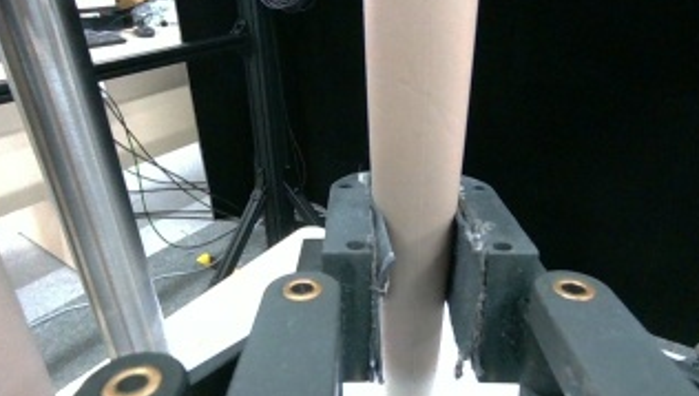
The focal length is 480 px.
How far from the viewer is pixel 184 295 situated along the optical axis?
1.472 m

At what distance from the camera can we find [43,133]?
116mm

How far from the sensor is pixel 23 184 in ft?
4.399

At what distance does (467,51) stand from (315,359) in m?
0.051

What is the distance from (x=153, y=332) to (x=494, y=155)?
109.3 cm

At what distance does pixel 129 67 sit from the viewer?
1.057 m

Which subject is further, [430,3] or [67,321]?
[67,321]

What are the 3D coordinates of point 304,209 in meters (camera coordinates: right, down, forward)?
(-0.137, 0.033, 1.492)

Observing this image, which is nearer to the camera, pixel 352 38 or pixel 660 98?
pixel 660 98

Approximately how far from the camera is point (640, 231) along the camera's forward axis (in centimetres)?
101.8

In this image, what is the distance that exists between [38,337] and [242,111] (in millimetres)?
832

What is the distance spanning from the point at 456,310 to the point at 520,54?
3.439 feet

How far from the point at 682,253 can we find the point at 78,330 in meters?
1.521

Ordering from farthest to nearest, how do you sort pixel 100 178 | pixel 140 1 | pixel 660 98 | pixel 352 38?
1. pixel 140 1
2. pixel 352 38
3. pixel 660 98
4. pixel 100 178

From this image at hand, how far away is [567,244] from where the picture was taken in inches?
44.61

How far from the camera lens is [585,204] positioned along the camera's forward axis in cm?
106.7

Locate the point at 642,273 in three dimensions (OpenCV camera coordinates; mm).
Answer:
(656, 168, 1049)

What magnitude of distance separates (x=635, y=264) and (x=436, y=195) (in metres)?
1.160

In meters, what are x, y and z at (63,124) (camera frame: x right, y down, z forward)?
(-0.068, -0.018, 0.116)

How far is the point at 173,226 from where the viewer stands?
181.6 centimetres

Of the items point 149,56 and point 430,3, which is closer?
point 430,3

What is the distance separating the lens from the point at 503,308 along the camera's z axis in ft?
0.261

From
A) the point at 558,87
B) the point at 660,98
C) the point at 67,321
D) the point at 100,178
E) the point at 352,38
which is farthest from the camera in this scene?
the point at 67,321
